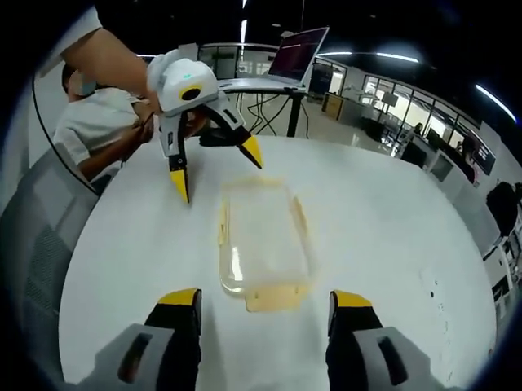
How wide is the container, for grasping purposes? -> Approximately 11.5 cm.
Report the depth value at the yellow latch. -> The camera is 15.9 cm from the yellow latch.
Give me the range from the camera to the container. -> 20.7 cm, roughly.
